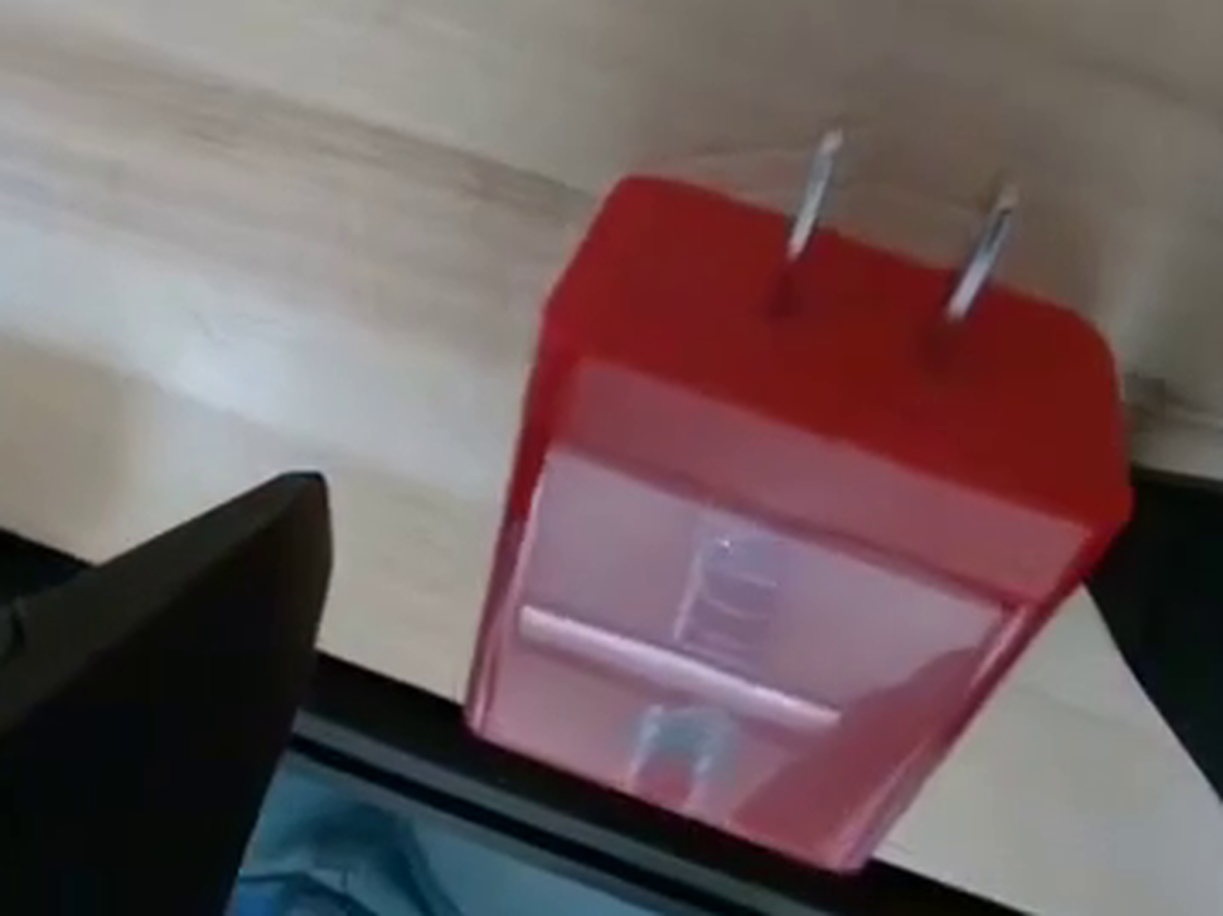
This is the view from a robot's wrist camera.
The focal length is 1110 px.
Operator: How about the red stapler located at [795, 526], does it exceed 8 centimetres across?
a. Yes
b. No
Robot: b.
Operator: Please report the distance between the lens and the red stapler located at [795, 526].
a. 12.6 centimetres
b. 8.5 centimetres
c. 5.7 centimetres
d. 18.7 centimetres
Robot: b.
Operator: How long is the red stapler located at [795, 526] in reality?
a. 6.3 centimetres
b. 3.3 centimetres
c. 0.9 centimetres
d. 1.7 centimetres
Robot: a.
